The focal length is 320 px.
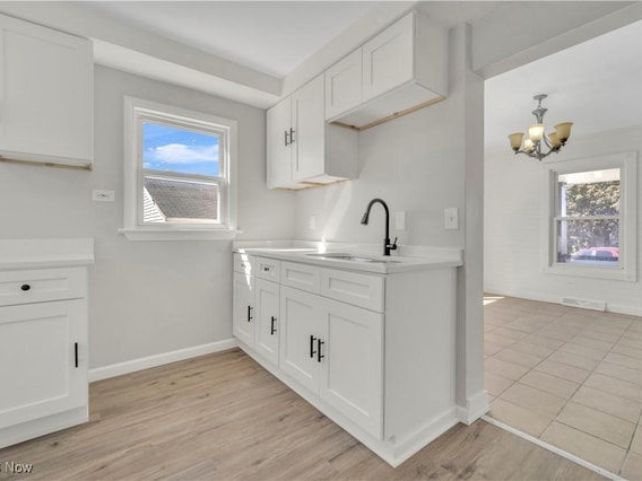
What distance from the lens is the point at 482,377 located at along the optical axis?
1918 mm

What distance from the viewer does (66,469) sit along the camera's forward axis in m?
1.54

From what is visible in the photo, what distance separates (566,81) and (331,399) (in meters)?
3.38

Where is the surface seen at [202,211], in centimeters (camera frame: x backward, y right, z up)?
(-292, -106, 26)

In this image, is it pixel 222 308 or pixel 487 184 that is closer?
pixel 222 308

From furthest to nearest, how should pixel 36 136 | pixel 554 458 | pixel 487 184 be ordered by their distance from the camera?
pixel 487 184, pixel 36 136, pixel 554 458

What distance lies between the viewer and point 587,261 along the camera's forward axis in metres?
4.54

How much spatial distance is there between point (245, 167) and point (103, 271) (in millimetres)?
1445

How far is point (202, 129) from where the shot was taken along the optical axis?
114 inches

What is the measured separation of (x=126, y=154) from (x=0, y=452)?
1915mm

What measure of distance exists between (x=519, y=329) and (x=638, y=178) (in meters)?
2.56

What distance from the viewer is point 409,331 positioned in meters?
1.58

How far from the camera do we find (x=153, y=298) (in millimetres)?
2636

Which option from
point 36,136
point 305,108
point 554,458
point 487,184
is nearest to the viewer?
point 554,458

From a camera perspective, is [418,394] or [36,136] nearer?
[418,394]

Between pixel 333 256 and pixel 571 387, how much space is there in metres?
1.90

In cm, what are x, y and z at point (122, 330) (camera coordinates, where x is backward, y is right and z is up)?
(-251, -152, -69)

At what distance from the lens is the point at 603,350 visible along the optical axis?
9.37ft

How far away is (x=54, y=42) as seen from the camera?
6.49 feet

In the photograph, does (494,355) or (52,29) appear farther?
(494,355)

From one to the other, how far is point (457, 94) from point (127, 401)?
9.18 feet

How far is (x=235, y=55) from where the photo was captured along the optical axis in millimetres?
2529

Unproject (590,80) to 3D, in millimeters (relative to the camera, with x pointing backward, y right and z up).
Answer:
(-2821, 2443, 1447)
